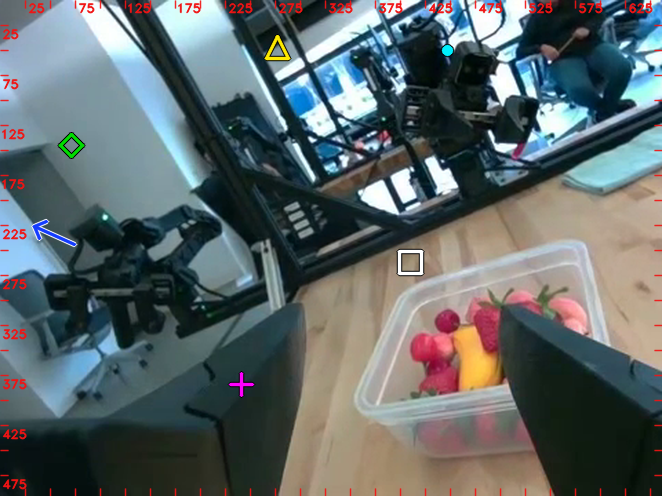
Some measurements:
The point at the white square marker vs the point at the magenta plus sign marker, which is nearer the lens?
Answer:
point at the magenta plus sign marker
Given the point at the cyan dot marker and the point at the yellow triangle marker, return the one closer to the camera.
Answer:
point at the cyan dot marker
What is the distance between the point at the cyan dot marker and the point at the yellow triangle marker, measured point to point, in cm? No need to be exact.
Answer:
317
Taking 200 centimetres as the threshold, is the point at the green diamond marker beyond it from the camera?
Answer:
Yes
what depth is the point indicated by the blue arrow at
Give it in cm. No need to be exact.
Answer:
348
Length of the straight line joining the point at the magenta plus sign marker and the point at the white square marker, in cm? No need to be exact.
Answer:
61
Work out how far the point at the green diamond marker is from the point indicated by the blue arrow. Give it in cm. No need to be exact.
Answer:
74
